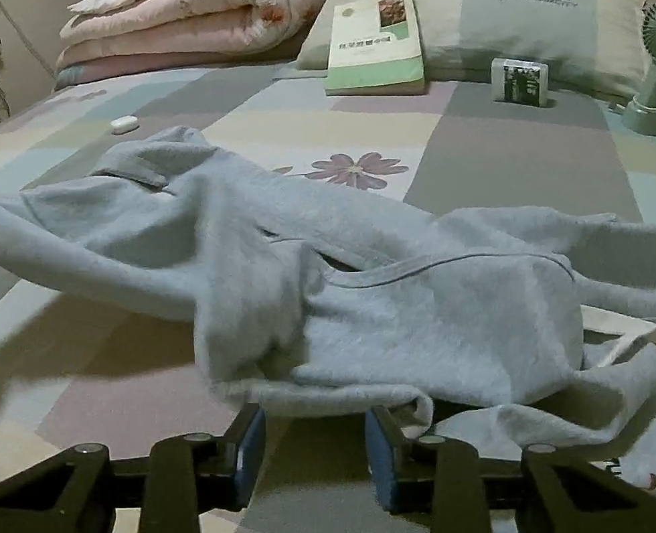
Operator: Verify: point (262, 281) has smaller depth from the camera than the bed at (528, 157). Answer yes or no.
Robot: yes
